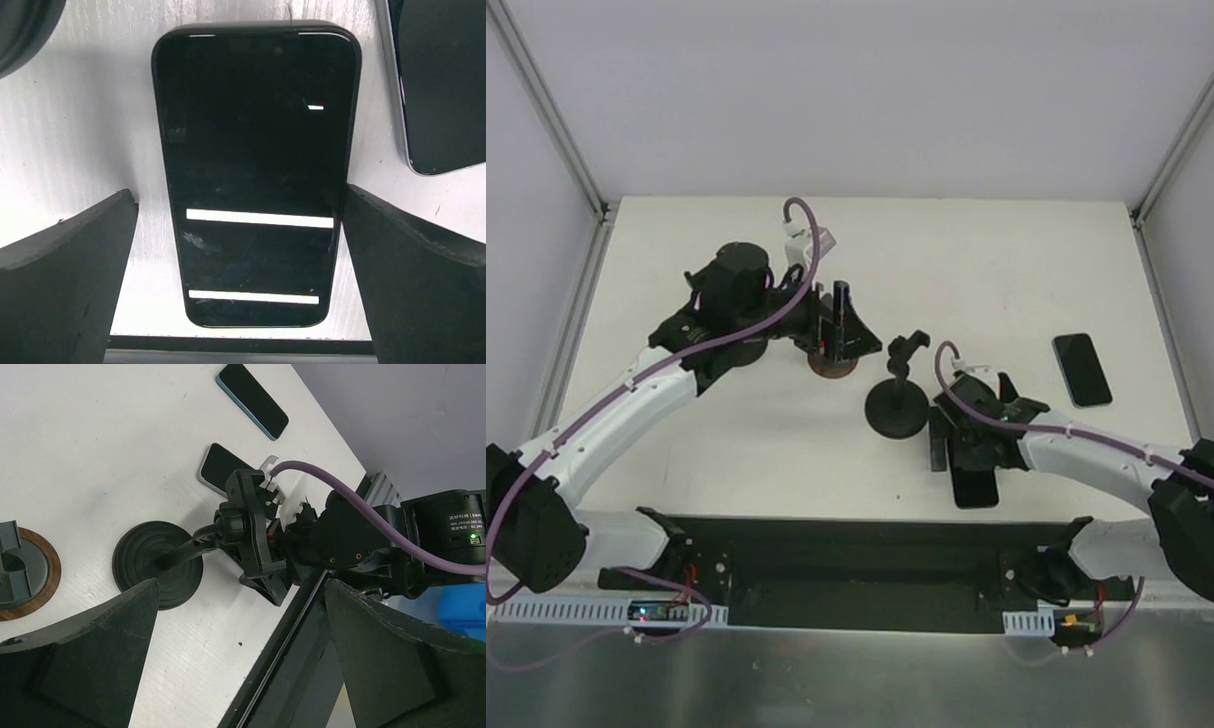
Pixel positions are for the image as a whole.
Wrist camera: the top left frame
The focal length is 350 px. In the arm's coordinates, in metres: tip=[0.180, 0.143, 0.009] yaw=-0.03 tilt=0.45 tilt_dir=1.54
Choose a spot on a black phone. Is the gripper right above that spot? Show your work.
Black phone: at (255, 174)
Spot straight below the gripper: (237, 193)
Gap right in the picture ≈ 0.008 m
Gap up in the picture ≈ 0.010 m
Picture right, in the arm's axes = (cos(yaw), sin(yaw)) = (cos(-0.03), sin(-0.03)) = (1.000, -0.030)
Picture up, in the arm's axes = (-sin(yaw), cos(yaw)) = (0.030, 1.000)
Move = gap right × picture right + gap up × picture up = 0.008 × (1.000, -0.030) + 0.010 × (0.030, 1.000) = (0.008, 0.010) m
Target = tip + move = (0.180, 0.143) + (0.008, 0.010) = (0.188, 0.153) m
Length of the move = √(0.008² + 0.010²) = 0.013 m
Lined up (within 0.02 m)? 0.013 < 0.02, so yes
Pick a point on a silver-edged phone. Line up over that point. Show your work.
Silver-edged phone: at (456, 48)
Spot straight below the gripper: (237, 193)
Gap right in the picture ≈ 0.075 m
Gap up in the picture ≈ 0.060 m
Picture right, in the arm's axes = (cos(yaw), sin(yaw)) = (cos(-0.03), sin(-0.03)) = (1.000, -0.030)
Picture up, in the arm's axes = (-sin(yaw), cos(yaw)) = (0.030, 1.000)
Move = gap right × picture right + gap up × picture up = 0.075 × (1.000, -0.030) + 0.060 × (0.030, 1.000) = (0.077, 0.058) m
Target = tip + move = (0.180, 0.143) + (0.077, 0.058) = (0.257, 0.201) m
Length of the move = √(0.077² + 0.058²) = 0.096 m
Already lined up (within 0.02 m)? 0.096 ≥ 0.02, so no
